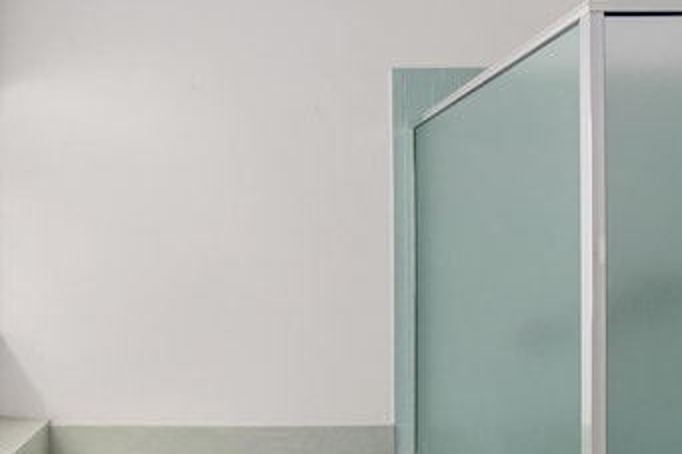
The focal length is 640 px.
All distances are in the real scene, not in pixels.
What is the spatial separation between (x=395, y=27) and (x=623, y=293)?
1.48m

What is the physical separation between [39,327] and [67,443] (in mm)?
441

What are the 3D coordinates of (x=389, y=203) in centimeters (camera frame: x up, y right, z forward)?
(8, 16, 240)

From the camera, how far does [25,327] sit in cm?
218

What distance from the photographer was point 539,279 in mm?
1458

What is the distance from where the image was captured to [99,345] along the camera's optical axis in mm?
2222

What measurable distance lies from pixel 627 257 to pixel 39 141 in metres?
1.91

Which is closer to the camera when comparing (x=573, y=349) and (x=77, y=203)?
(x=573, y=349)

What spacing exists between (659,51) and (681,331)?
49 cm

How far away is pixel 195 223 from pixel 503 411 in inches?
47.9

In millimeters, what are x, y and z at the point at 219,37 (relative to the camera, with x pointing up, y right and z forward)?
(690, -452, 2327)

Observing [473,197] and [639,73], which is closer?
[639,73]

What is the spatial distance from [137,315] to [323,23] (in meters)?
1.26

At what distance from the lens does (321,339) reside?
2.34m

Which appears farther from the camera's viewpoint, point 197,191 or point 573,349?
point 197,191

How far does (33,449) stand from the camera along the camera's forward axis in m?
2.00

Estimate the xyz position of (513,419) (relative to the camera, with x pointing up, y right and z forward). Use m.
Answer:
(-0.45, 0.39, 1.58)

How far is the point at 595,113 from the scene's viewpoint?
4.07 ft

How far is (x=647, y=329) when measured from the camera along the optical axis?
1239mm

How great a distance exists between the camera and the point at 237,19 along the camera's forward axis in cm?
234

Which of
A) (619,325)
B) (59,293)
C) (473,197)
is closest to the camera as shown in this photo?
(619,325)

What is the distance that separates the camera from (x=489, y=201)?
5.68 ft

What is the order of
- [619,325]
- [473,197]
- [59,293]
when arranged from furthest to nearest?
[59,293] > [473,197] > [619,325]
